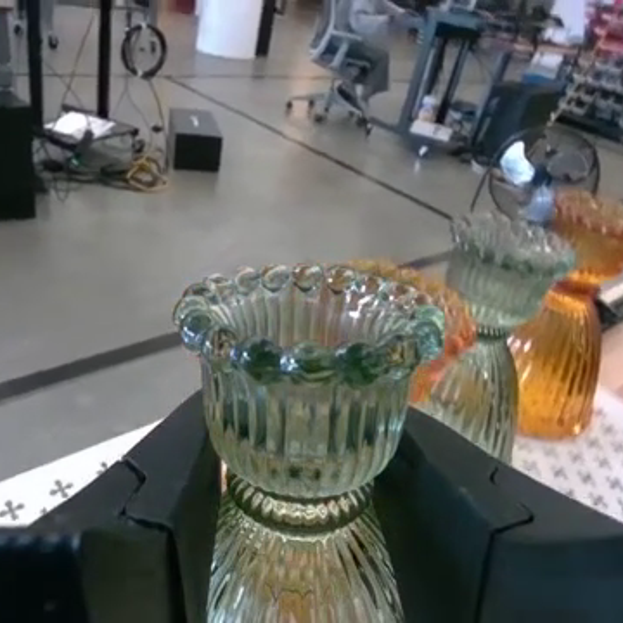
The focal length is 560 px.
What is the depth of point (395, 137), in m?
4.396
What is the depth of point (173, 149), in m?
3.124
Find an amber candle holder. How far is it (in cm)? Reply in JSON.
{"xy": [604, 227], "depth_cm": 20.9}
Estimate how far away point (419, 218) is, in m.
3.111
